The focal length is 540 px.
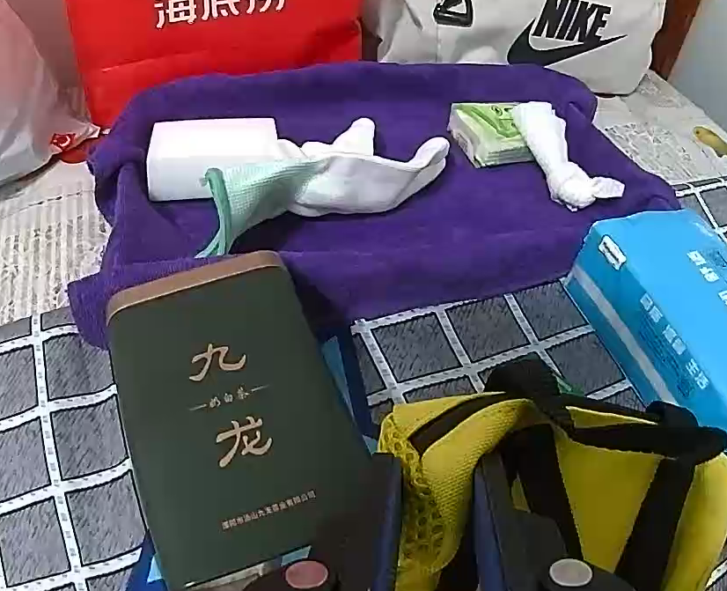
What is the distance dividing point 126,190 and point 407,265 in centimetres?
16.3

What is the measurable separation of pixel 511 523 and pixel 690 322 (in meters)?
0.188

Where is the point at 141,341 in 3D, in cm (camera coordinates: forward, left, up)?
(19.0, 8.3, -1.6)

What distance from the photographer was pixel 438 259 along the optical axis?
26.3cm

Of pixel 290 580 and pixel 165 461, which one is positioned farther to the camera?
pixel 165 461

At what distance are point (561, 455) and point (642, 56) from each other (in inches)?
20.54

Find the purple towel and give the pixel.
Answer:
(372, 240)

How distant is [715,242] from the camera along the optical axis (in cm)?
25.9

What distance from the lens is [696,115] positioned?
512 millimetres

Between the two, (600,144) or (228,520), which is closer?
(228,520)

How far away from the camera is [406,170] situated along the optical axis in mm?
294

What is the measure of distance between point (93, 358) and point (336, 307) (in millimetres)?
123

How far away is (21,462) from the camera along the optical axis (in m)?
0.205

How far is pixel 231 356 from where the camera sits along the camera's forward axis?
187 mm

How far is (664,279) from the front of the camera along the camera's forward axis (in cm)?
23.9

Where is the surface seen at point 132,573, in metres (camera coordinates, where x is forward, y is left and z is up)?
(0.183, 0.097, -0.108)

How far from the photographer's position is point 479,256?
27.0cm

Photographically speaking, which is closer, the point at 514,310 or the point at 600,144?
the point at 514,310
